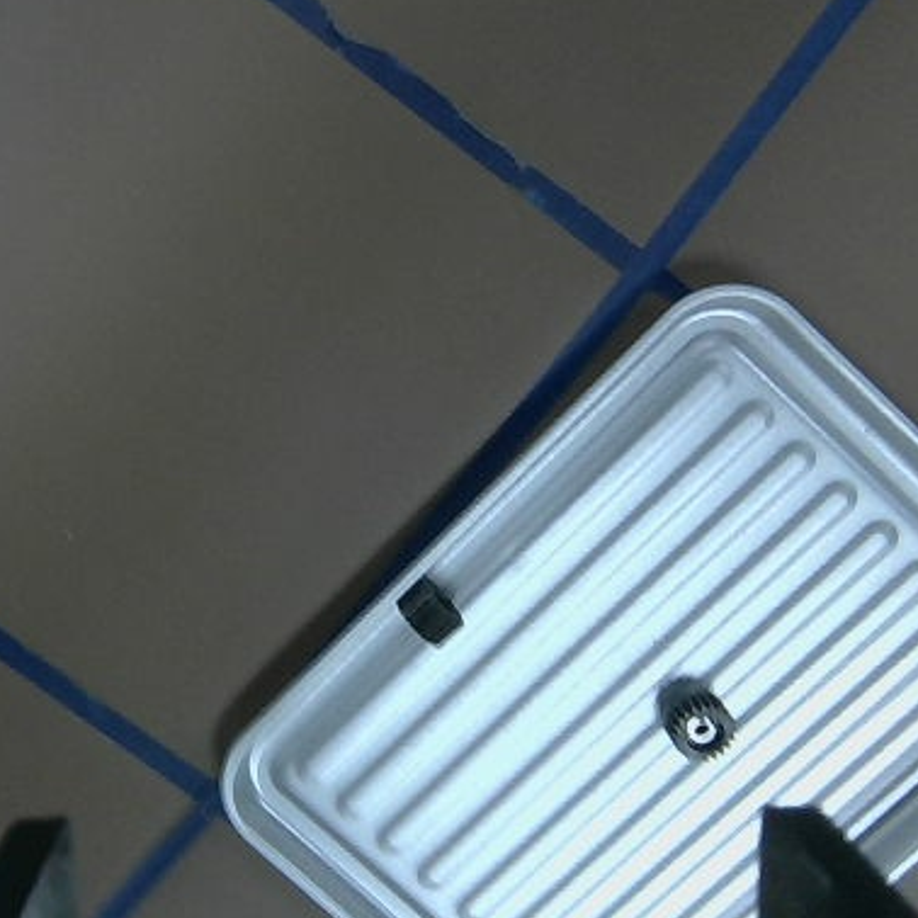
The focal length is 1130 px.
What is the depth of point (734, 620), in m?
0.390
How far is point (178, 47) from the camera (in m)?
0.370
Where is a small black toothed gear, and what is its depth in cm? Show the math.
Location: (695, 717)
Opposite edges: (667, 683), (720, 753)
Apparent size = √((720 − 667)² + (753 − 683)²) = 88 px
Real size ≈ 3.0 cm
Depth = focal length × real size / apparent size = 1130 × 3.0 / 88 = 38.5 cm
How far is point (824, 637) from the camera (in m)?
0.389
